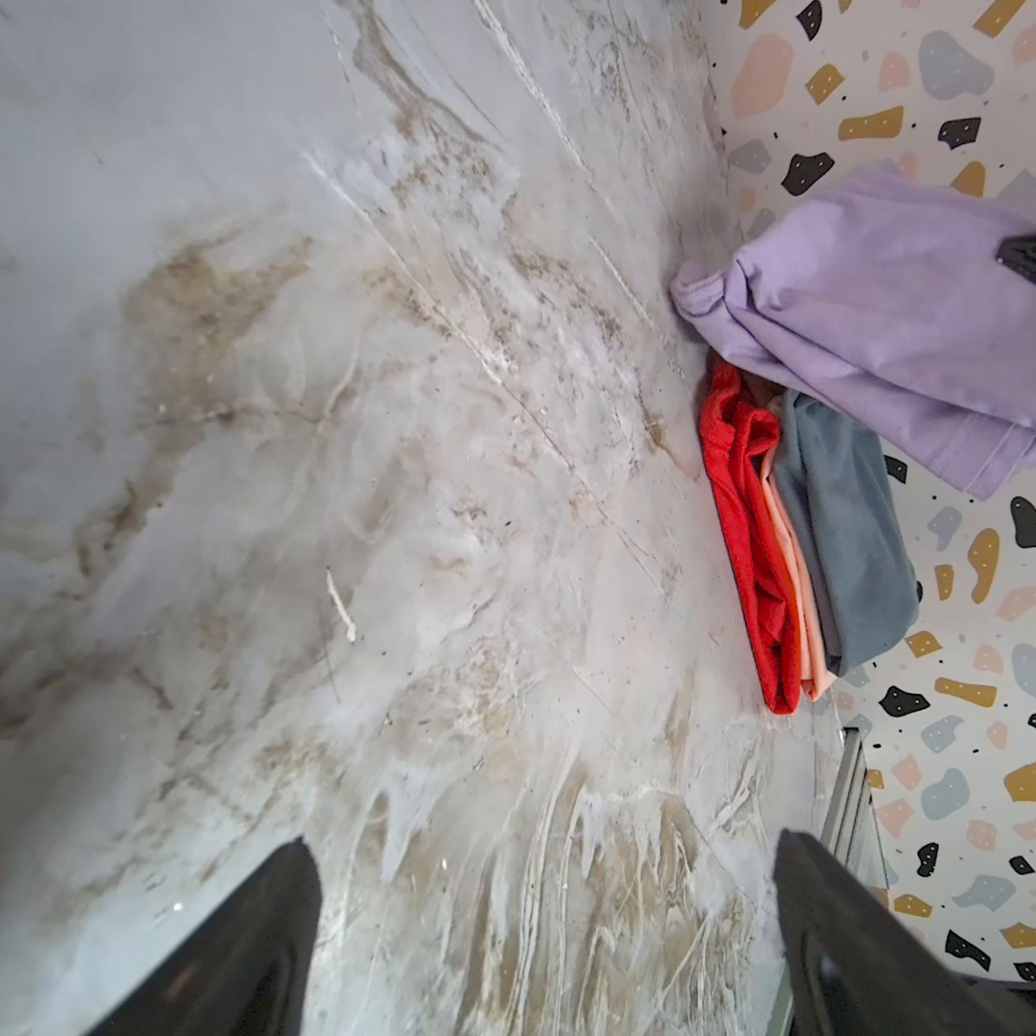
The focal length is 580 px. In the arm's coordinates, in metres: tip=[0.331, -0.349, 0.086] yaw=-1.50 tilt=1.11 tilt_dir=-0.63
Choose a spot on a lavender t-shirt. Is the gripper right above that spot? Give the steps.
Lavender t-shirt: at (868, 304)
Going straight down, the gripper lands at: (303, 836)
Error right in the picture ≈ 0.253 m
Error up in the picture ≈ 0.238 m
Picture right, in the arm's axes = (cos(yaw), sin(yaw)) = (cos(-1.50), sin(-1.50)) = (0.071, -0.997)
Picture up, in the arm's axes = (-sin(yaw), cos(yaw)) = (0.997, 0.071)
Move = error right × picture right + error up × picture up = 0.253 × (0.071, -0.997) + 0.238 × (0.997, 0.071) = (0.255, -0.235) m
Target = tip + move = (0.331, -0.349) + (0.255, -0.235) = (0.586, -0.584) m
Distance to move = √(0.255² + (-0.235)²) = 0.347 m
Lined up (within 0.02 m)? 0.347 ≥ 0.02, so no
